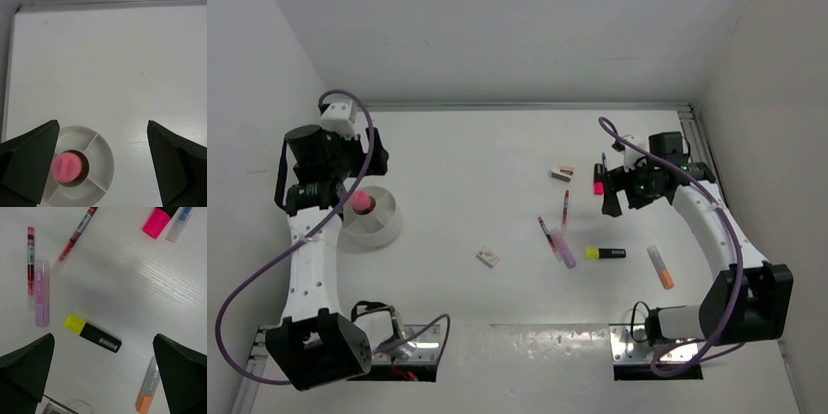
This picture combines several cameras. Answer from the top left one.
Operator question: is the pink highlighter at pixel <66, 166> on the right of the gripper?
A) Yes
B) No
B
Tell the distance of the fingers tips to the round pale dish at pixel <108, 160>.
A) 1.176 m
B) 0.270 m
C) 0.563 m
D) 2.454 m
B
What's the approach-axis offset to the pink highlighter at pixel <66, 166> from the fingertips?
0.006 m
